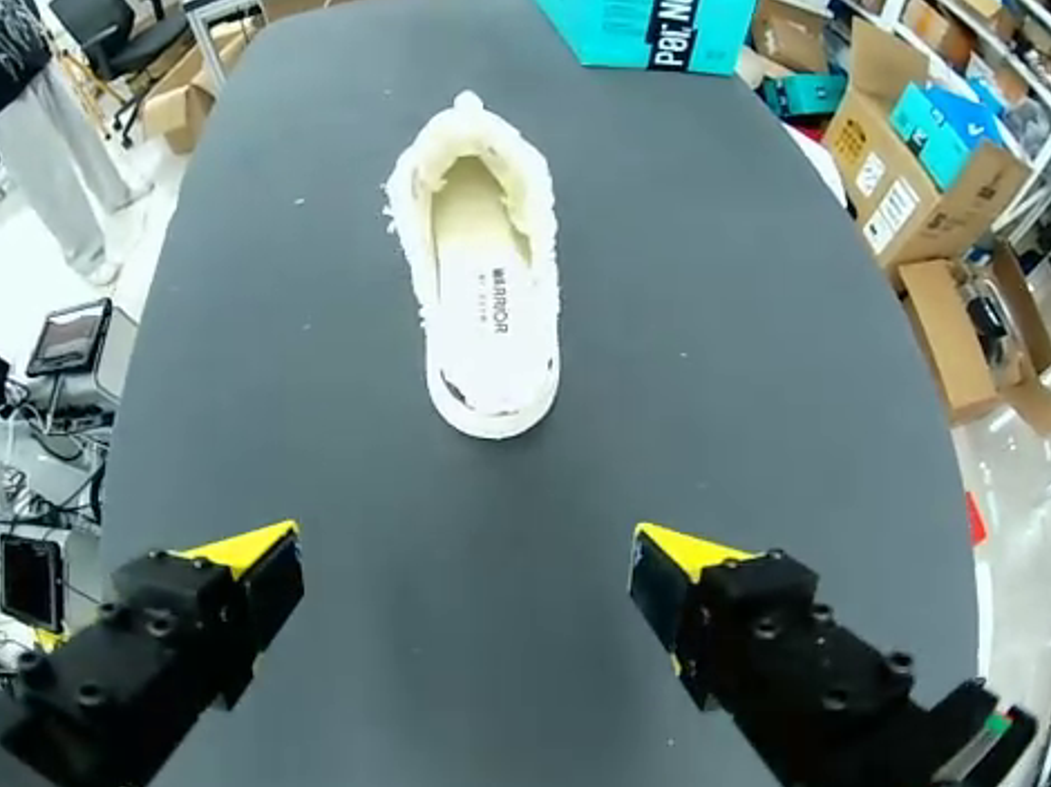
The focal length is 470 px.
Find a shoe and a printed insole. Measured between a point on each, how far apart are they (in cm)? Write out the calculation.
Shoe: pixel (470, 188), depth ≈ 30.3 cm
Printed insole: pixel (486, 338), depth ≈ 27.6 cm
Gap across the image ≈ 10.2 cm
Depth gap = 30.3 - 27.6 = 2.7 cm
Distance = sqrt(gap across the image^2 + depth gap^2) = sqrt(10.2^2 + 2.7^2) = 10.6 cm
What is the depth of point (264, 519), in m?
0.254
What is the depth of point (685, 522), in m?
0.240
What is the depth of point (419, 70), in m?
0.474
